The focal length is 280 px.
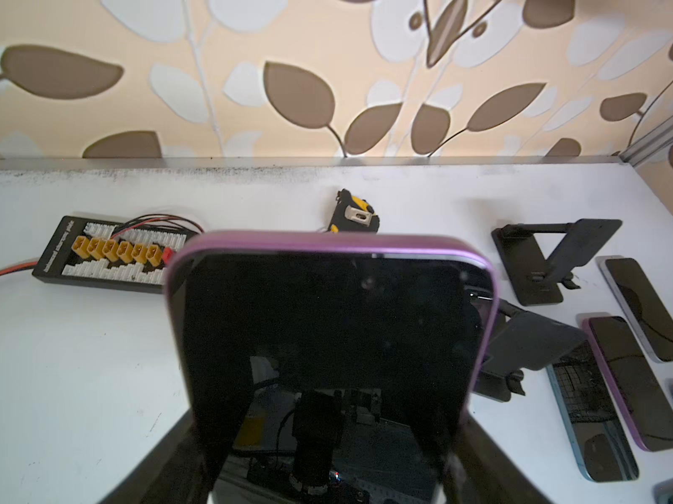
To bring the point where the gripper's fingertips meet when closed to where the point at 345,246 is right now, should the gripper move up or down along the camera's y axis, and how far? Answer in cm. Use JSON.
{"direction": "up", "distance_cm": 5.2}

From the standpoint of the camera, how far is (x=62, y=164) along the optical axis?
0.348 metres

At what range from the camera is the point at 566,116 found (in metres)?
0.516

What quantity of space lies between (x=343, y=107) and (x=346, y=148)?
7.5 cm

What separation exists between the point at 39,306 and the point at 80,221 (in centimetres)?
8.7

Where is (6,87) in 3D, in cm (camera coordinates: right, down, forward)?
(-35.0, -16.3, 28.6)

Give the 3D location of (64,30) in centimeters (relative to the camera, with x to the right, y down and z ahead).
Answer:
(-25.9, -19.7, 25.7)

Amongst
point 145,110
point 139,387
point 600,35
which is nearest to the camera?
point 139,387

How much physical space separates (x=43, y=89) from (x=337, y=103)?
334mm

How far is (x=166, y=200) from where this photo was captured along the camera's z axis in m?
0.349

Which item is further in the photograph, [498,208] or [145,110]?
[498,208]

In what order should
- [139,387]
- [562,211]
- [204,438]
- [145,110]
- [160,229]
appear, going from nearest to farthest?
[204,438] → [139,387] → [160,229] → [145,110] → [562,211]

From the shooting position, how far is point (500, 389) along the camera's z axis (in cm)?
32.7

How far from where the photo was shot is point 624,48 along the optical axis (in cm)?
42.3

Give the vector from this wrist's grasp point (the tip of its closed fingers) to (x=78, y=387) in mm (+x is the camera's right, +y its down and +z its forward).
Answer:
(-231, 65, 155)

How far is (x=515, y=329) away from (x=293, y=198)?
0.295 metres

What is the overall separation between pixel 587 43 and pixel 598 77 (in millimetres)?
86

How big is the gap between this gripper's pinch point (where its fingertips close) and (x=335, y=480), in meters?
0.017

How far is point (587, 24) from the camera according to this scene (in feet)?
1.236

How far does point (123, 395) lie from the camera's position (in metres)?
0.253

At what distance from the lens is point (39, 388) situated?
0.794ft

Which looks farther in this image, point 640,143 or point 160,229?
point 640,143

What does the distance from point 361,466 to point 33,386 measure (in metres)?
0.324

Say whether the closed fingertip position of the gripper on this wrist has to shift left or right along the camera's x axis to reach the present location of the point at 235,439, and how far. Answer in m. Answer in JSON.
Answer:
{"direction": "left", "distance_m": 0.024}

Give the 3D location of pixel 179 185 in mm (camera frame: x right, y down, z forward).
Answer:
(-207, -82, 363)

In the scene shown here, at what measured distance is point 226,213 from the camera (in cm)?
35.8

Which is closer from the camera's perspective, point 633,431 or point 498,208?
point 633,431
